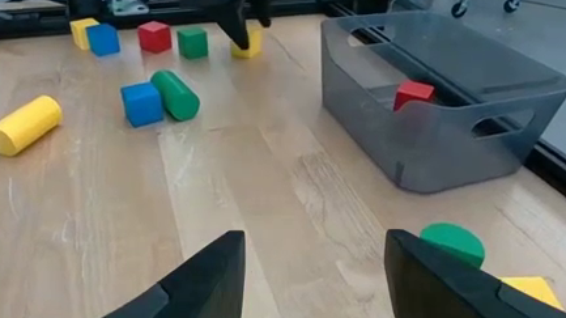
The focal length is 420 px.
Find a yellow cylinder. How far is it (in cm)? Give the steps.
Position in the image: (21, 127)
Edge pixels: (15, 111), (34, 140)
Apparent span = sqrt((34 - 15)^2 + (140 - 111)^2) = 35 px
Physical span: about 2.8 cm
Distance = focal length * physical span / apparent span = 420 * 2.8 / 35 = 33.6 cm
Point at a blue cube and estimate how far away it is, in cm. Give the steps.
Position in the image: (140, 94)
Edge pixels: (138, 83), (147, 125)
Apparent span = sqrt((147 - 138)^2 + (125 - 83)^2) = 43 px
Physical span: about 3.9 cm
Distance = focal length * physical span / apparent span = 420 * 3.9 / 43 = 38.1 cm
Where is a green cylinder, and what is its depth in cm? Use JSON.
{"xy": [182, 101], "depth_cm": 40.5}
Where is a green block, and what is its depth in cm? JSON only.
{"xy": [446, 234], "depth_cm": 26.0}
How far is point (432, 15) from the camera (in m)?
0.45
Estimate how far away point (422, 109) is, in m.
0.29
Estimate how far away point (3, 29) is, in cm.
57.6
